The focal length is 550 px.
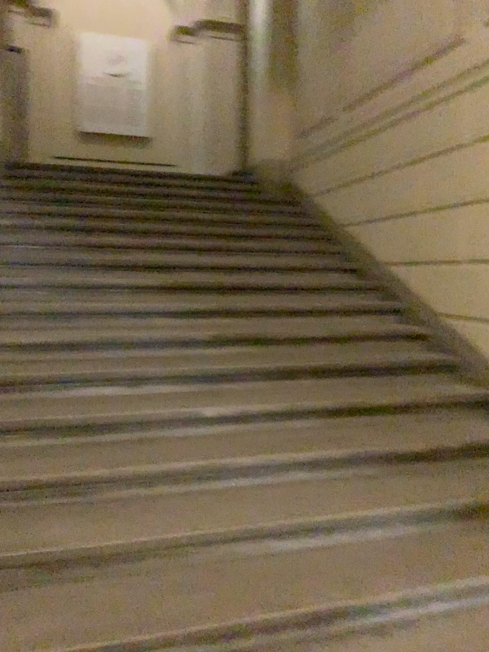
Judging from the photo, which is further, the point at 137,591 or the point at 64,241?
the point at 64,241

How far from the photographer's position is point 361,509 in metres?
2.20

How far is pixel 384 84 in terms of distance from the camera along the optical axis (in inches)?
167

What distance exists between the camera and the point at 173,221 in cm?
462

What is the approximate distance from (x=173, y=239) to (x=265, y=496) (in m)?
2.62

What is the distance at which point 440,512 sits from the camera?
227 cm

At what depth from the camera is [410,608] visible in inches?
74.4

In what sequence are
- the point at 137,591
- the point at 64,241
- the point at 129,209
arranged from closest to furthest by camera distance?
1. the point at 137,591
2. the point at 64,241
3. the point at 129,209

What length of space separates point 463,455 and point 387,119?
2.71 metres

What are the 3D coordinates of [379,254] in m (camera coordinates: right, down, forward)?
(1.05, -0.54, 4.27)

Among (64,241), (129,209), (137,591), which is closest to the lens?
(137,591)

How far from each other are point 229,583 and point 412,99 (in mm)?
3440

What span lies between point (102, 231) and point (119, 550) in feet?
9.68

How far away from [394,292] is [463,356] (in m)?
0.88

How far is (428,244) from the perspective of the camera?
12.2 ft

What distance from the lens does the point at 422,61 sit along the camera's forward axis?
3777 mm

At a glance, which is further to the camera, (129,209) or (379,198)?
(129,209)

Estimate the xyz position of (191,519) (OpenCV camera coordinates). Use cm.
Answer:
(-20, 72, 201)

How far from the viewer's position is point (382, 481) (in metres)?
2.38

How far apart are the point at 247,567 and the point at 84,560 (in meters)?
0.57

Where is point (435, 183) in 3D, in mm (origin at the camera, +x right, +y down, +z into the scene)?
(1261, -934, 3623)

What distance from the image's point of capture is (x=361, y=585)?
1.88 m
